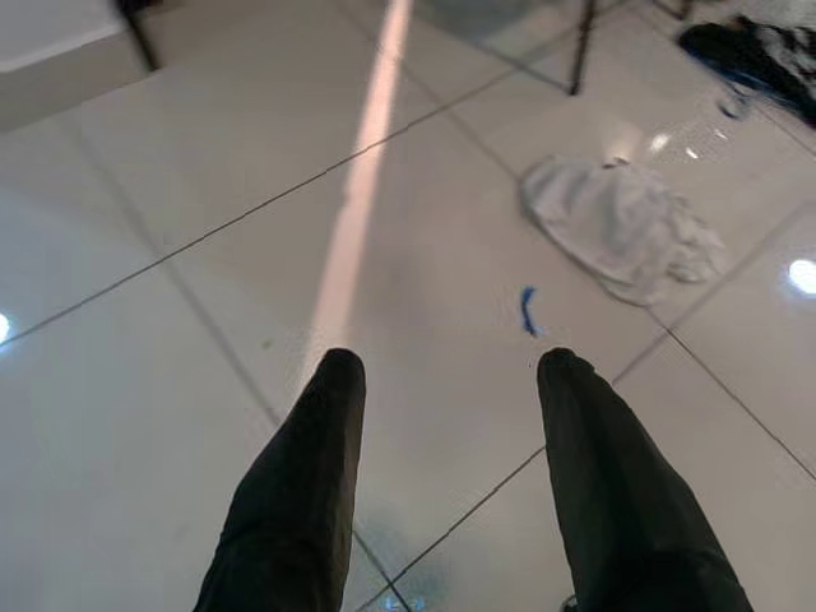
Would someone who claims the cloth at x=633, y=232 lies right of the image centre be mistaken? -> no
If something struck the cloth at x=633, y=232 on its left as seen in the photo, would the cloth at x=633, y=232 move toward the middle or the edge of the frame? -> the edge
